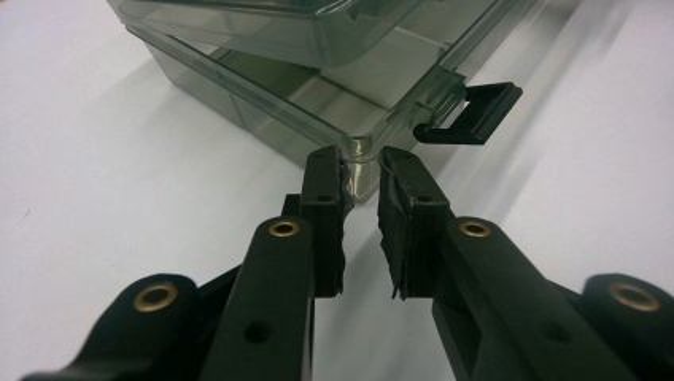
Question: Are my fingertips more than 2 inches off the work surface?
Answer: no

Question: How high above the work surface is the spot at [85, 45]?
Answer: approx. 0.0 inches

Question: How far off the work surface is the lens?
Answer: approx. 4.6 inches

